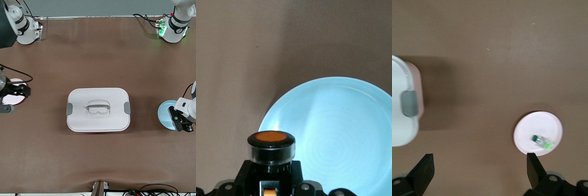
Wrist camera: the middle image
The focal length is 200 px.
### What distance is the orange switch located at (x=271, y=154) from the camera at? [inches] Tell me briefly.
Measured from the camera, the orange switch located at (x=271, y=154) is 5.1in away.

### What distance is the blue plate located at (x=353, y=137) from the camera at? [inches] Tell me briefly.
Measured from the camera, the blue plate located at (x=353, y=137) is 9.3in away.

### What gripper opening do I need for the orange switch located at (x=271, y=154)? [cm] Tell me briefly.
In reality, the orange switch located at (x=271, y=154) is 3.1cm wide.

